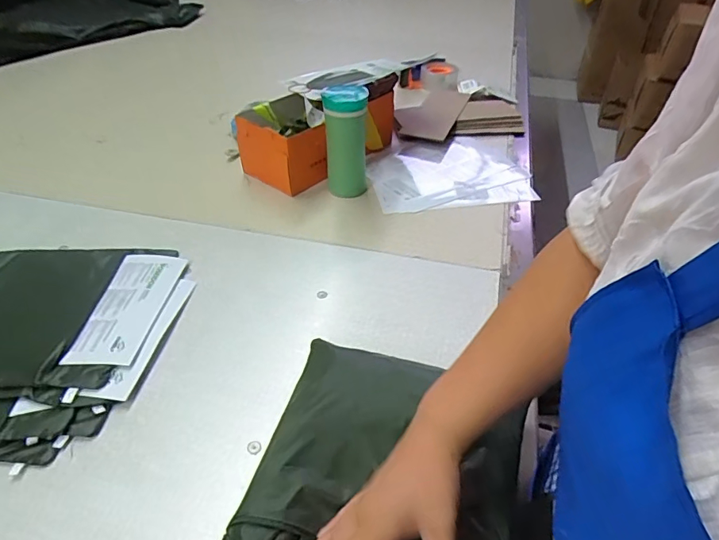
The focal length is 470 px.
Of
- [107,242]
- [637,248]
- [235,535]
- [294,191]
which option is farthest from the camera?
[294,191]

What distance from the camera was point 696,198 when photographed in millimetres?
200

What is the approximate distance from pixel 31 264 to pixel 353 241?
0.483 meters

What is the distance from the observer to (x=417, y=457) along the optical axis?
0.354 meters

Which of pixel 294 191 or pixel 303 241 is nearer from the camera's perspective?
pixel 303 241

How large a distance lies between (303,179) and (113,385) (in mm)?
511

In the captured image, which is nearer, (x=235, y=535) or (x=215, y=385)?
(x=235, y=535)

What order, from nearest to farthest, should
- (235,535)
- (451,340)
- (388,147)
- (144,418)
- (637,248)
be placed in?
(637,248) < (235,535) < (144,418) < (451,340) < (388,147)

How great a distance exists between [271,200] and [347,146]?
6.86 inches

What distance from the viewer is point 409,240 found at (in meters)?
0.799

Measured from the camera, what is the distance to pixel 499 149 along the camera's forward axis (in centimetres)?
108.3

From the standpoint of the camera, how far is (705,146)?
0.673 feet

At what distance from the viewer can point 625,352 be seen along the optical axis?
7.98 inches

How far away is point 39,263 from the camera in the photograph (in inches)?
27.27

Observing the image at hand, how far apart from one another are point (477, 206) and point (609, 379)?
2.284 feet

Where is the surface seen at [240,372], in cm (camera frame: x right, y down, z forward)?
(-14.7, 12.7, 57.6)

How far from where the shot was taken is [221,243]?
0.754m

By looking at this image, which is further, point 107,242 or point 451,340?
point 107,242

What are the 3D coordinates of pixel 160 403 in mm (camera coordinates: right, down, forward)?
(-229, 153, 537)

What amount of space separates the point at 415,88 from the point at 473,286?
98.1cm

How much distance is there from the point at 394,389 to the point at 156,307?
0.357m

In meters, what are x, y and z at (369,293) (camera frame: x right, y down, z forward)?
(0.014, 0.034, 0.678)

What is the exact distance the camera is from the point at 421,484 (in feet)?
1.111
